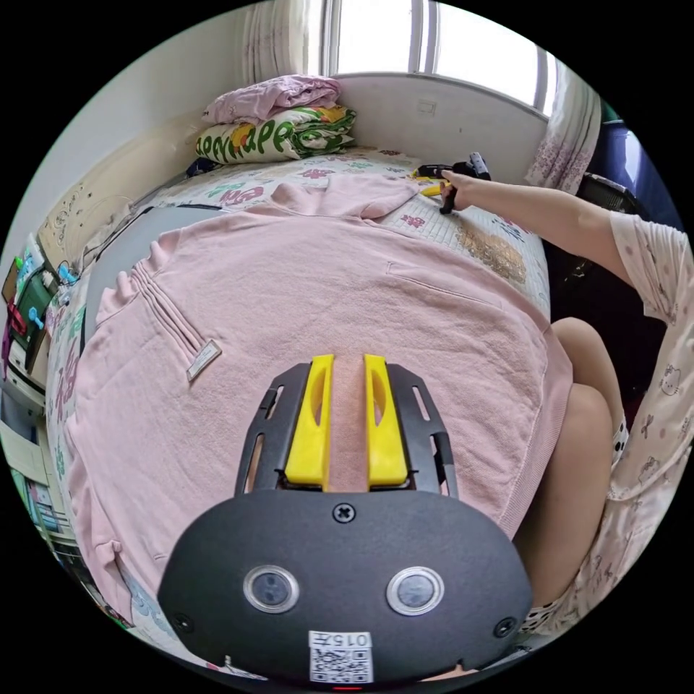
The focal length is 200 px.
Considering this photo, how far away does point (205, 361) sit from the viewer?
0.864 ft

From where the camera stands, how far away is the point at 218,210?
578 mm

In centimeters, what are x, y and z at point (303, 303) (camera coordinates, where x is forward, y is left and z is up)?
(32.1, 7.6, 8.2)

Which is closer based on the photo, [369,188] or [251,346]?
[251,346]

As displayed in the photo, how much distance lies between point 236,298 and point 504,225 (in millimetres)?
1064

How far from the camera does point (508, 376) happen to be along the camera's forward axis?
0.26 m

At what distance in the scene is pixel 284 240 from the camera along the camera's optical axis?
1.306ft

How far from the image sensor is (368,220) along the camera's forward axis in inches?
17.93

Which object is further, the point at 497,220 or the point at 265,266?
the point at 497,220

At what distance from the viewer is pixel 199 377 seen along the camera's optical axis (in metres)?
0.25

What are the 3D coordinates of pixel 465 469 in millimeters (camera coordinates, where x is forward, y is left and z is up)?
(209, -147, -145)

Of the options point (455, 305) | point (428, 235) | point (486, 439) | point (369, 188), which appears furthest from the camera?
point (369, 188)

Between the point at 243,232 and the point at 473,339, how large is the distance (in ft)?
1.85

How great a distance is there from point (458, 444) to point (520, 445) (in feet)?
0.36

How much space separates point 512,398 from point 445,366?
12.5cm

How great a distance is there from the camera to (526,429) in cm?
22.6

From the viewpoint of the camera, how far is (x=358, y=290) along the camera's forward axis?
0.34 meters

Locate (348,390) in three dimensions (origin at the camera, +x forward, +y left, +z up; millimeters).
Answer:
(257, 3, -45)

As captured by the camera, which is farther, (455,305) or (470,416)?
(455,305)

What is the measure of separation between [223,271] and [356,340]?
0.32 m

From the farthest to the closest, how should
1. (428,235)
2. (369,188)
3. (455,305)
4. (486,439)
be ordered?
1. (369,188)
2. (428,235)
3. (455,305)
4. (486,439)

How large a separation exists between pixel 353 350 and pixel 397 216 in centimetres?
53.3

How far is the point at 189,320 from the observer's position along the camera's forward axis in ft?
0.99
